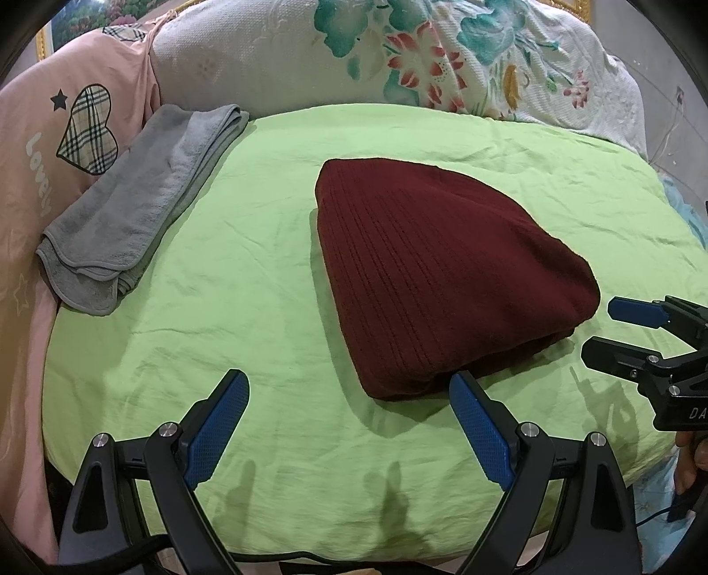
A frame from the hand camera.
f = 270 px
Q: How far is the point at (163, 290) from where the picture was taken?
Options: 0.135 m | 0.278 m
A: 0.278 m
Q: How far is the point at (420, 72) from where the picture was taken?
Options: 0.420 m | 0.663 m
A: 0.420 m
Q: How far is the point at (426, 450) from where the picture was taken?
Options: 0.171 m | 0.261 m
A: 0.171 m
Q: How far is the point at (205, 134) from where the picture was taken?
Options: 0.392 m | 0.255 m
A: 0.392 m
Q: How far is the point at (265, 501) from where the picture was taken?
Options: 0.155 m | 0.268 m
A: 0.155 m
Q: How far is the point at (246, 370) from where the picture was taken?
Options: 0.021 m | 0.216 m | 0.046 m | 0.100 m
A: 0.216 m
